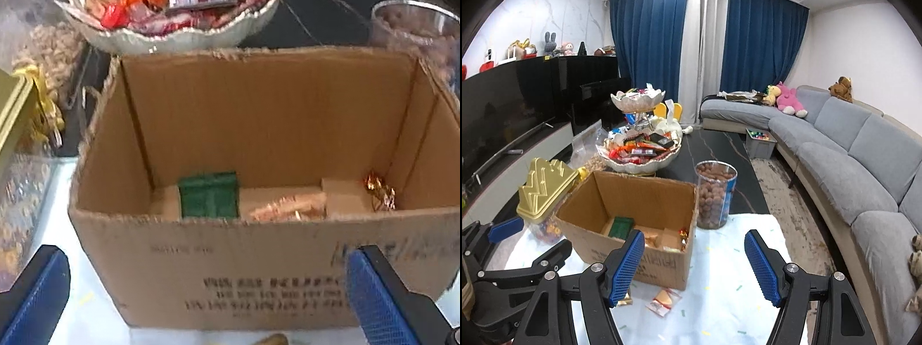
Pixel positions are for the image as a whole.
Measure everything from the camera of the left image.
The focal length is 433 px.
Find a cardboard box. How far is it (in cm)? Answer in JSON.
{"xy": [283, 257], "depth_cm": 22.0}
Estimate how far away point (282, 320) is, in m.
0.283
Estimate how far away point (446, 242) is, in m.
0.207
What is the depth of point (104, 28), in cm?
47.3
